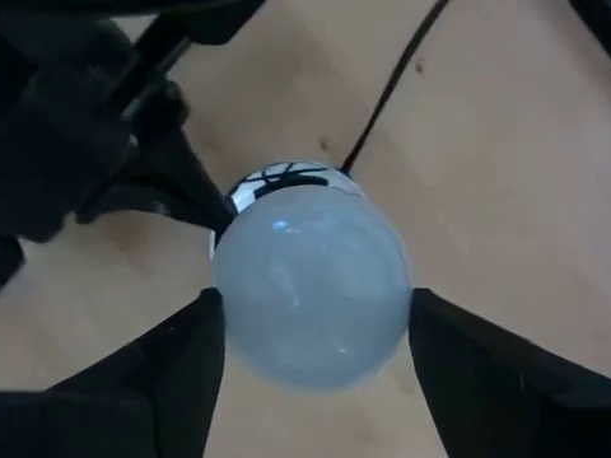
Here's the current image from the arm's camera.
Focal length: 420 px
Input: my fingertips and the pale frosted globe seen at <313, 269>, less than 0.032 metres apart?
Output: Yes.
